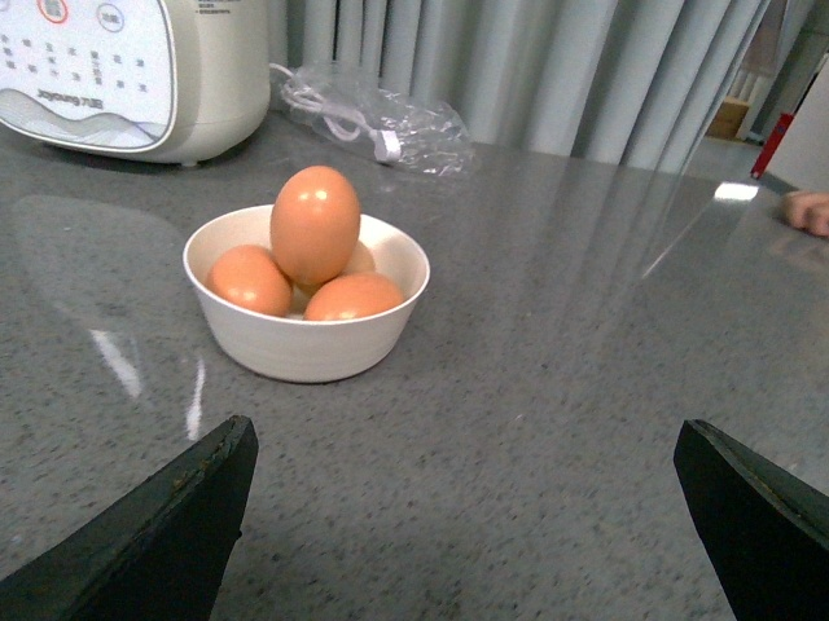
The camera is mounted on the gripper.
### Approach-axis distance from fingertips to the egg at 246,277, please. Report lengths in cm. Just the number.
14.4

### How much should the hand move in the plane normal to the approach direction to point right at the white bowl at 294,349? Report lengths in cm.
left by 6.1 and down by 5.4

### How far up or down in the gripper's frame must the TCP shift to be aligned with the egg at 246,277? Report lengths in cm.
down by 3.6

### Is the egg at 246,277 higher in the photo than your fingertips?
Yep

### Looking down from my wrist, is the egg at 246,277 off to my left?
Yep

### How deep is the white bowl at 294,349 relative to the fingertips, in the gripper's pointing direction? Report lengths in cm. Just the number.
11.0

